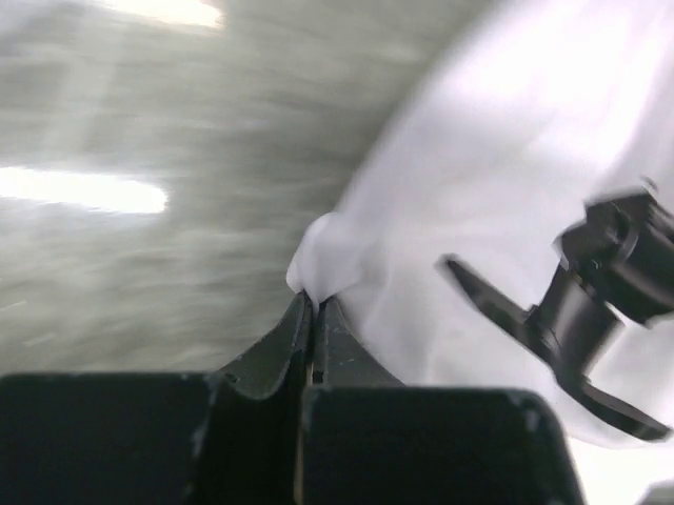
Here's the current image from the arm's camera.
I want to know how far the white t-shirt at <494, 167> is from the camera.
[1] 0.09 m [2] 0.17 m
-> 2
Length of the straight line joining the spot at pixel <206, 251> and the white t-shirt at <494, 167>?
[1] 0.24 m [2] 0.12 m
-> 2
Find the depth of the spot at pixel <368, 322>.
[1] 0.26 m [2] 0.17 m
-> 2
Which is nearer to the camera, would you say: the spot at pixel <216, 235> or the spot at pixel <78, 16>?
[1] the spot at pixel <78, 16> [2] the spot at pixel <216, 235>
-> 1
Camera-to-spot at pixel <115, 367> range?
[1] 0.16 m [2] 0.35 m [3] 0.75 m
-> 1
